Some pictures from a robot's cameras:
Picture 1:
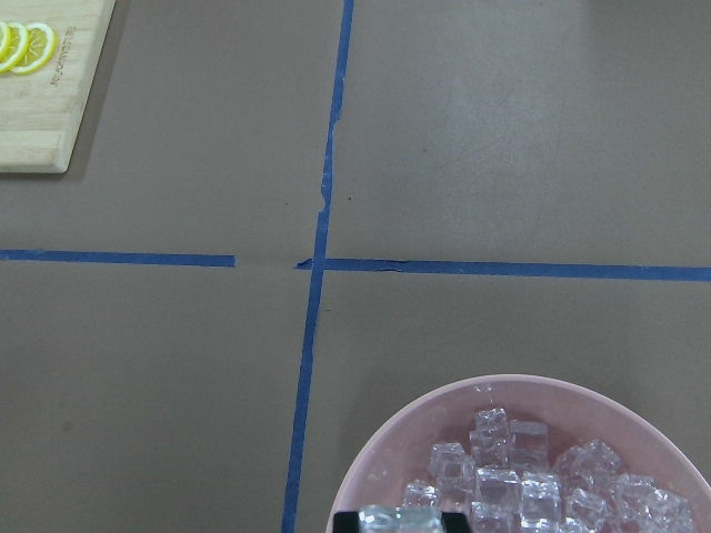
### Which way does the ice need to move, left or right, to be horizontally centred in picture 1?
left

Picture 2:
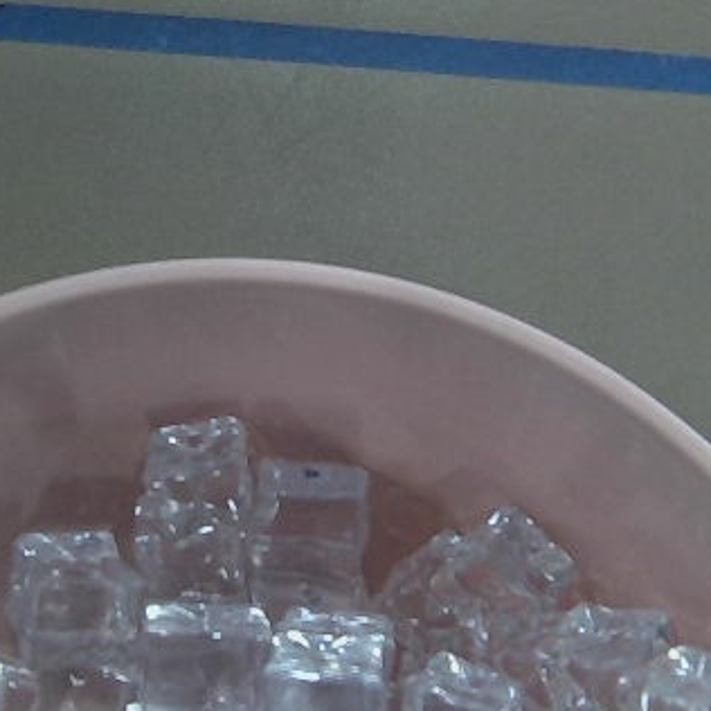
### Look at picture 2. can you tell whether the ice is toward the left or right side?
left

